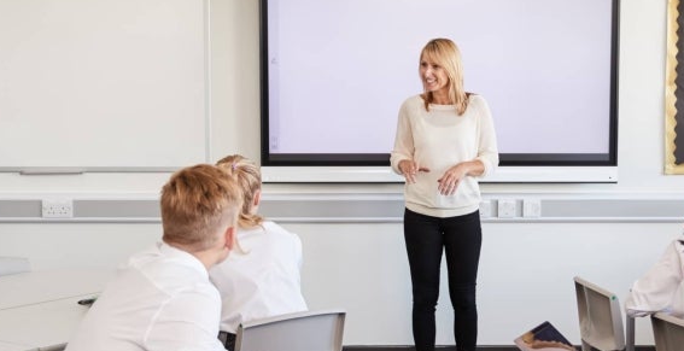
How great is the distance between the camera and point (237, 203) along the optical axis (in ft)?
7.78

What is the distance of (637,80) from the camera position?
17.5 feet

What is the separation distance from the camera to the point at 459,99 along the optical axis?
4710mm

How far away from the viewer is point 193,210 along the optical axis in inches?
90.0

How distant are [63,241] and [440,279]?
2035mm

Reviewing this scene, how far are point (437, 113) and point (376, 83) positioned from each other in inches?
28.7

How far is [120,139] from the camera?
216 inches

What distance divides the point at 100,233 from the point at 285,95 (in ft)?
4.06

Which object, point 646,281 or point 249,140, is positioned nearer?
point 646,281

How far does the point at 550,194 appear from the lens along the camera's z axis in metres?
5.35

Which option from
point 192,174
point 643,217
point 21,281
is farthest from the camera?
point 643,217

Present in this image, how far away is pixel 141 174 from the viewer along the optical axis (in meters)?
5.51

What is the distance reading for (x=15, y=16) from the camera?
5.48m

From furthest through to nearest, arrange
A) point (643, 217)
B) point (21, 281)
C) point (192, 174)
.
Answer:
point (643, 217), point (21, 281), point (192, 174)

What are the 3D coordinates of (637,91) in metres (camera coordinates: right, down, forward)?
(1.59, -0.46, 5.33)

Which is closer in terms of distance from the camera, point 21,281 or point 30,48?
point 21,281

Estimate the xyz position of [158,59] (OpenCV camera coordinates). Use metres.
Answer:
(-0.96, -0.61, 5.44)

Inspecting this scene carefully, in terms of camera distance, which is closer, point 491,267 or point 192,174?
point 192,174

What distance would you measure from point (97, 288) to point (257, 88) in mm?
1793

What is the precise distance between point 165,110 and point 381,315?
5.21ft

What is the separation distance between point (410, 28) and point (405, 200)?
41.0 inches

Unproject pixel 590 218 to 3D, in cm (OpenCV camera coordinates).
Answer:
(134, 23, 534)

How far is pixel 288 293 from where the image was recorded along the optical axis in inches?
126
